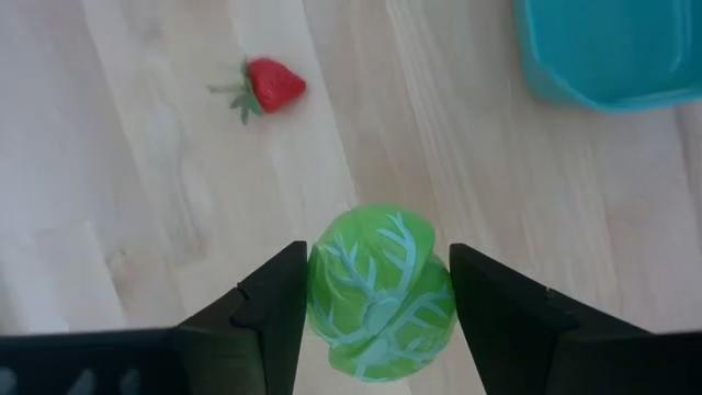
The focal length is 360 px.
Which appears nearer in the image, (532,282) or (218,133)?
(532,282)

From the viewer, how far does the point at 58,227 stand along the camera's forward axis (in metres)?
0.252

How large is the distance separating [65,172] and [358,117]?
20.9cm

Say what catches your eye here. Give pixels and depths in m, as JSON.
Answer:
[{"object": "red strawberry", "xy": [271, 83], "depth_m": 0.197}, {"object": "teal tupperware", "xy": [614, 49], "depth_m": 0.195}]

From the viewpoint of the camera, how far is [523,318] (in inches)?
2.66

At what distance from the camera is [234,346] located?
5.0cm

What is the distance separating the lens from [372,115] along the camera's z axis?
0.712 ft

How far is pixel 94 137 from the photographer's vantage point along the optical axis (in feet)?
0.788

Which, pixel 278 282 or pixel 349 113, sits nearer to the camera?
pixel 278 282

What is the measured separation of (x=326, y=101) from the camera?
0.219 meters

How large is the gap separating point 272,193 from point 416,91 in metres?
0.110

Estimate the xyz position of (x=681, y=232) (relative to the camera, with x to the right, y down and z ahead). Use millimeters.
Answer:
(191, 18, 205)

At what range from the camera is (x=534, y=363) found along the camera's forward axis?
6.5cm

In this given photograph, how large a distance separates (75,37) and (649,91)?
1.159 feet

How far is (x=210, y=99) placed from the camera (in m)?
0.228

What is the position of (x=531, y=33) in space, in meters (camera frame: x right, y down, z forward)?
(0.086, -0.081, 0.171)

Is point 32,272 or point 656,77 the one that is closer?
point 656,77

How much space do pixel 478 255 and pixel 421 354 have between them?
3.3 cm
